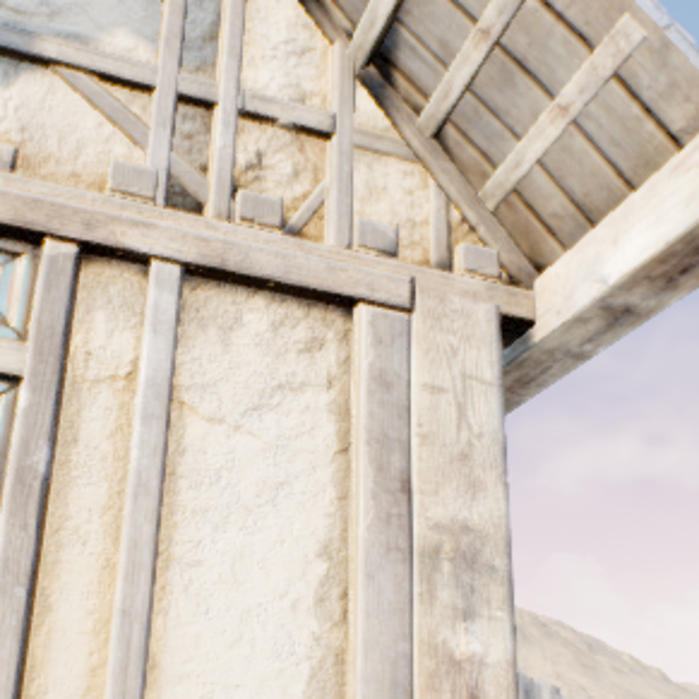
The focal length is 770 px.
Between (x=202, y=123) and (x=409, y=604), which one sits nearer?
(x=409, y=604)

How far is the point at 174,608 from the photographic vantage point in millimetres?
1888

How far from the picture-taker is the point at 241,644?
1.91 metres

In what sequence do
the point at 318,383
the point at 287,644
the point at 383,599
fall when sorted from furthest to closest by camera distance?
the point at 318,383 > the point at 383,599 > the point at 287,644

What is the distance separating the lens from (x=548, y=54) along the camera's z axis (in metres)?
2.74

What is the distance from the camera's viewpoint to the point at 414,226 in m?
2.97

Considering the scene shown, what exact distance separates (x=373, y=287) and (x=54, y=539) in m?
1.28

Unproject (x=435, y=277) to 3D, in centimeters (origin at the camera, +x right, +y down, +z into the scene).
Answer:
(28, -22, 284)

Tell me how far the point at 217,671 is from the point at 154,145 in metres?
1.71

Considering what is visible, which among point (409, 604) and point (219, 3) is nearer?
point (409, 604)

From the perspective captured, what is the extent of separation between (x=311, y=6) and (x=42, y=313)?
1.74 meters

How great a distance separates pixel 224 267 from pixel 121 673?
1227mm

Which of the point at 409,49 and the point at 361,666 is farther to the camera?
the point at 409,49

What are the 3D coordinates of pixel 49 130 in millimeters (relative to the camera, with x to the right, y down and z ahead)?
(-979, -685, 2555)

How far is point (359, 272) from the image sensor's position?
2.57 metres

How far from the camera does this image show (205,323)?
91.5 inches

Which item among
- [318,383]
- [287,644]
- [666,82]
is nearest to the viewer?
[287,644]

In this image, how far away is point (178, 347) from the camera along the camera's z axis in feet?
7.39

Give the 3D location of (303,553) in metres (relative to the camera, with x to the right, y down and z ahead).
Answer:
(-0.13, 0.58, 2.11)

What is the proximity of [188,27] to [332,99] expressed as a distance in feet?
1.88

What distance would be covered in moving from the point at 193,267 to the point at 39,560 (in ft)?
3.24

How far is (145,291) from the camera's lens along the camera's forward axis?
2293 millimetres

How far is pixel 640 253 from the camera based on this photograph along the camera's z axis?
8.25 ft
